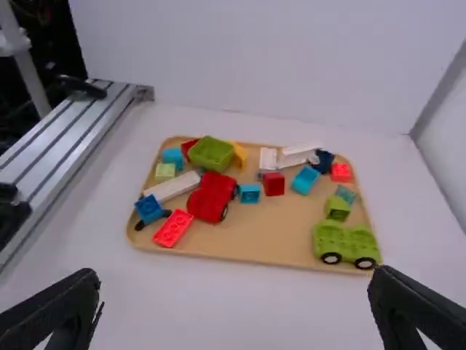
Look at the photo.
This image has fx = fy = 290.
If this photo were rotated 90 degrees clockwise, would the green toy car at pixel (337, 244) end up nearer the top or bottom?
bottom
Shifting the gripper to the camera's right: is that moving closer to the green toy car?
yes
